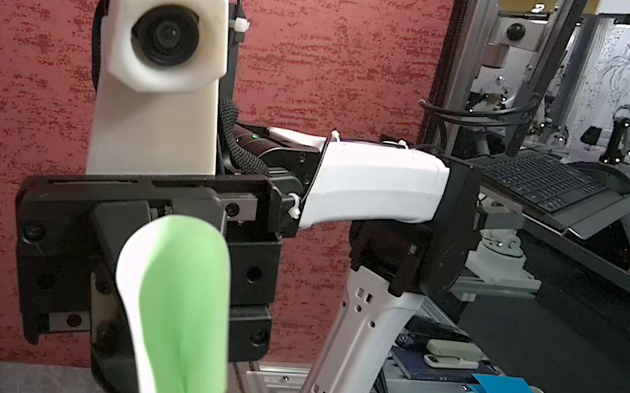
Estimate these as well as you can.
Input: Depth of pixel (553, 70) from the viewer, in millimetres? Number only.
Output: 663
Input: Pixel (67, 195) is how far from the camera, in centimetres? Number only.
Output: 16
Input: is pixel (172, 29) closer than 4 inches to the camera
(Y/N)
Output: N
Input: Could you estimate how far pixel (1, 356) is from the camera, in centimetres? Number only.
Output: 70
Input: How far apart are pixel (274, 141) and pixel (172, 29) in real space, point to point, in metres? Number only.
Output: 0.19
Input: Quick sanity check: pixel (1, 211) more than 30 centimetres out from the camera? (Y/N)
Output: Y
